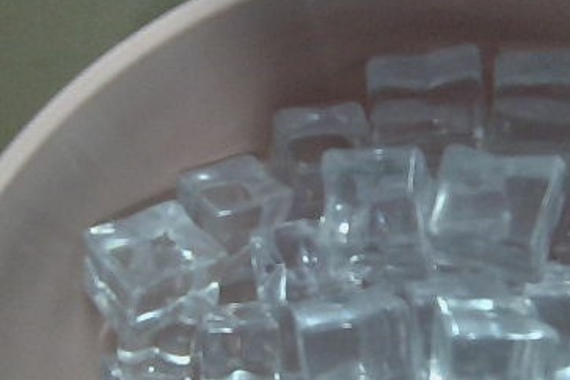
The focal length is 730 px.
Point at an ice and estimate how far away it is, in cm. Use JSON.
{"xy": [498, 204], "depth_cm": 15.2}
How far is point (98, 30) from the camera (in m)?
0.210
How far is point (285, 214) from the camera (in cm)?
16.6
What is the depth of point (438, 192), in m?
0.151
